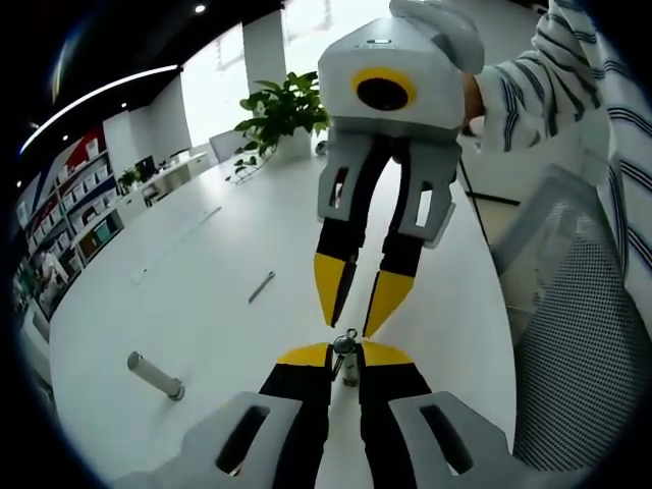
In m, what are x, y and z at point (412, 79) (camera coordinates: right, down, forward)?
(0.029, -0.070, 0.065)

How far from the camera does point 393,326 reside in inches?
7.55

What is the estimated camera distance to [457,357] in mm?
154

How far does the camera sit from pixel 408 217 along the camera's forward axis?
116mm

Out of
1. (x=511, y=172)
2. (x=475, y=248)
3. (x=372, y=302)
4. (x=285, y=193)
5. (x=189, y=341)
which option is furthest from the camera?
(x=511, y=172)

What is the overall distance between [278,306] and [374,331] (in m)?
0.134

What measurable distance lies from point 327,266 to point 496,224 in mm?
2039

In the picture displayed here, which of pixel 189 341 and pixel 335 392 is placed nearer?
pixel 335 392

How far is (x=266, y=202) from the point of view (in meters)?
0.461

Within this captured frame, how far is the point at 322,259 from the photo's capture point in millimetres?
132

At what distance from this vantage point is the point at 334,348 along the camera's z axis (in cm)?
11.8

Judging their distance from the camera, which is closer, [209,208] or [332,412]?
[332,412]

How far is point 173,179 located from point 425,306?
3.730 m

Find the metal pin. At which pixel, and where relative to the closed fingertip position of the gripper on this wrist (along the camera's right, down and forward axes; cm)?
(348, 370), offset (0.3, 2.8, 2.3)

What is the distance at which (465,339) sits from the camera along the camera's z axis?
0.166 meters

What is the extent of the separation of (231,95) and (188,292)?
341.6 cm

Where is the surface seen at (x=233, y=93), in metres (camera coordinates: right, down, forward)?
(-1.567, -2.297, 2.265)

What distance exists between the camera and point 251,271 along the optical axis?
276 mm
